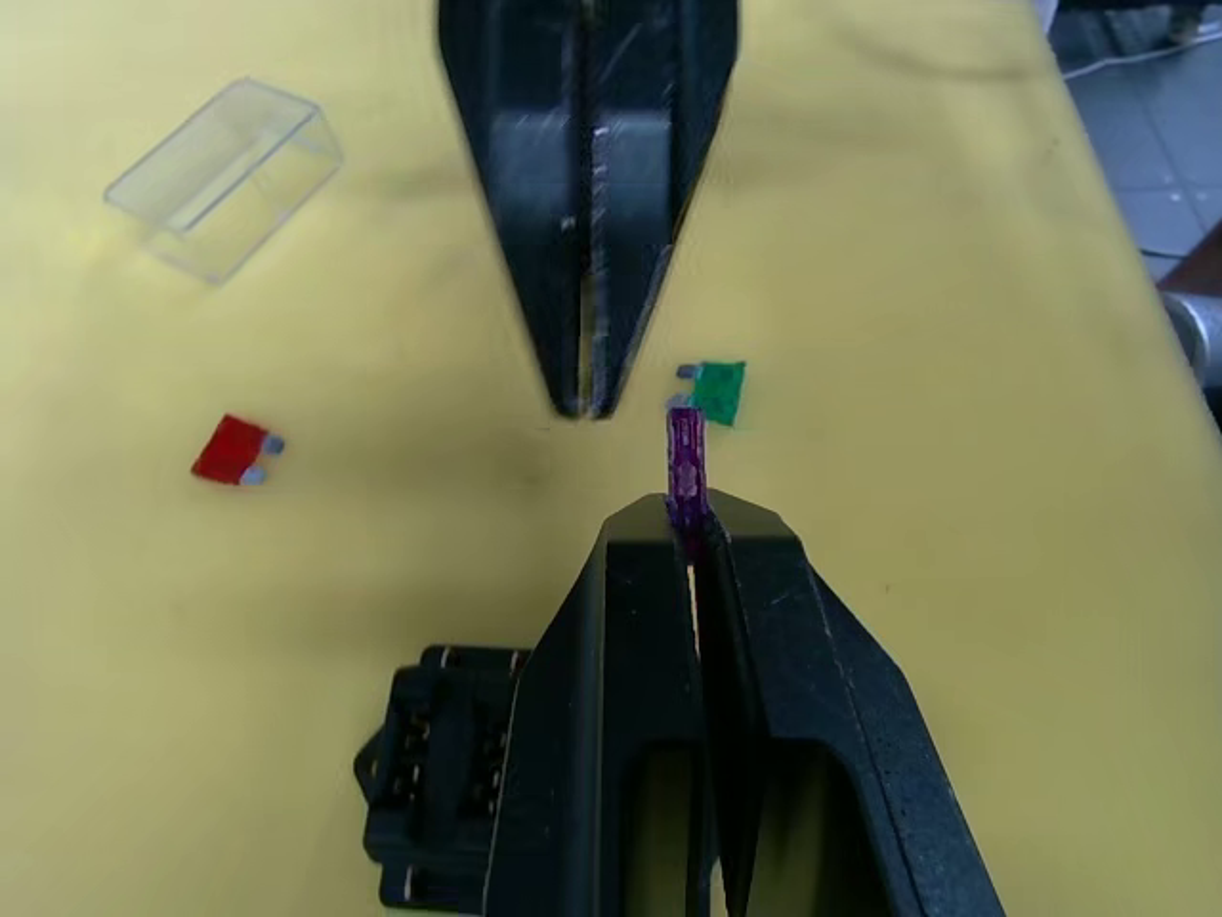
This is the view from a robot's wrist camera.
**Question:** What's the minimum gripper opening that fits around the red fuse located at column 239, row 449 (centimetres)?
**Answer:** around 1.9 centimetres

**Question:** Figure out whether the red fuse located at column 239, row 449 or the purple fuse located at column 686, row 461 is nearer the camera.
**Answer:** the purple fuse

